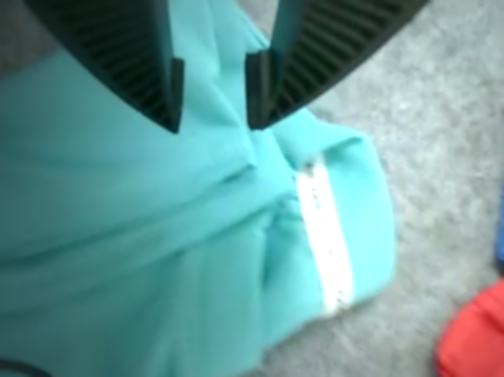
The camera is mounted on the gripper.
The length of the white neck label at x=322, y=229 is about 5 centimetres.
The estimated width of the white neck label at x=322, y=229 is 1 centimetre.
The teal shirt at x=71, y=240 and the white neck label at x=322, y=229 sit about 8 centimetres from each other.
